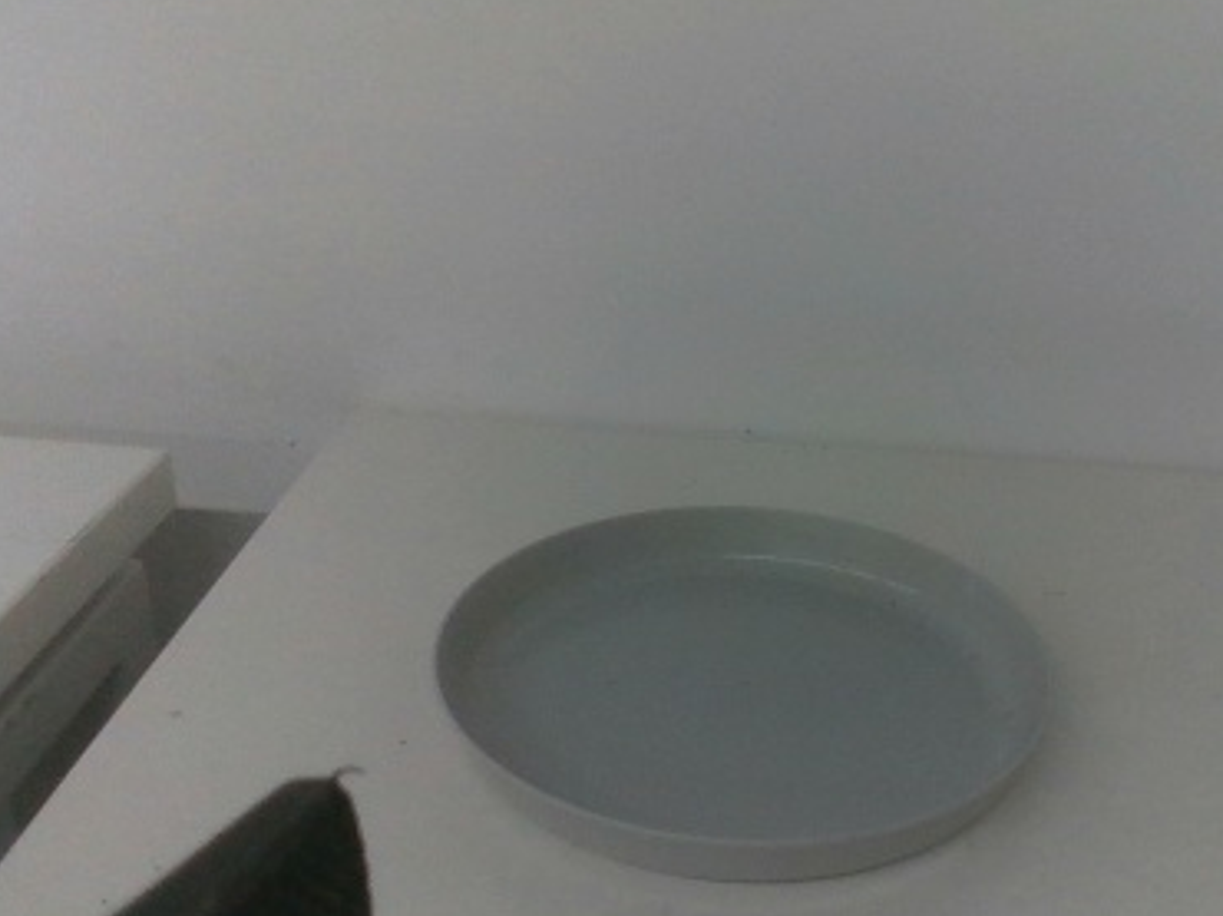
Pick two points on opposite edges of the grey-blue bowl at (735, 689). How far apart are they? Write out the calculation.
Actual size ≈ 17.9 cm
Opposite edges: (441, 694), (1046, 694)
Size in the image = 1046 - 441 = 605 px
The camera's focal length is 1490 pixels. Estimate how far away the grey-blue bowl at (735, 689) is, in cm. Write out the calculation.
Depth = focal length · actual size / size in the image = 1490 · 17.9 / 605 = 44.1 cm
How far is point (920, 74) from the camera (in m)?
0.572
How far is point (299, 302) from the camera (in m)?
0.626
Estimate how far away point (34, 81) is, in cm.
58.9
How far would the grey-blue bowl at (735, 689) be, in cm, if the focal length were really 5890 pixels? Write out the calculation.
Depth = focal length · actual size / size in the image = 5890 · 17.9 / 605 = 174.3 cm
